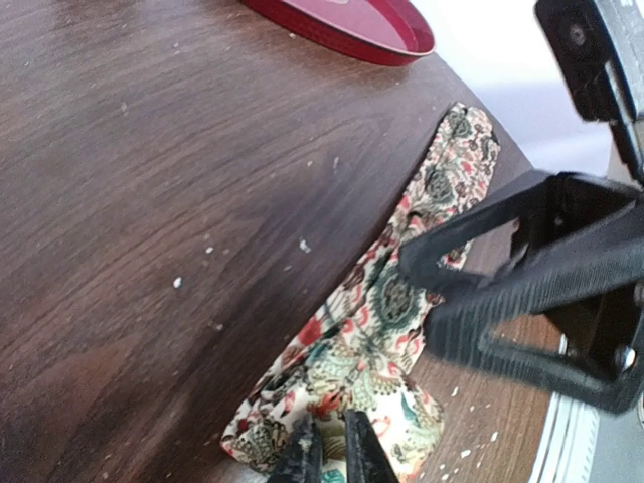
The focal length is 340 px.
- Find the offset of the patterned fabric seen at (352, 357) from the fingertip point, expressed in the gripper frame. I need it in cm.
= 0.5 to the right; 1.7 up; 1.3 forward
